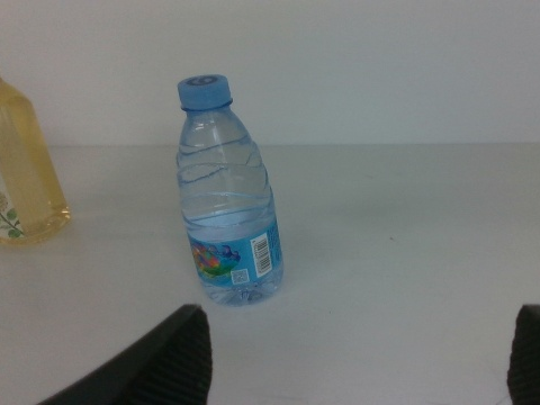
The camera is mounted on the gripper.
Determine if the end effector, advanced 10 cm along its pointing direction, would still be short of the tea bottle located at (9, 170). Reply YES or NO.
YES
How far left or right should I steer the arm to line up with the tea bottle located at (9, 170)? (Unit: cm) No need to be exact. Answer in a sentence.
The sideways correction needed to align the end effector with the tea bottle located at (9, 170) is 29 cm to the left.
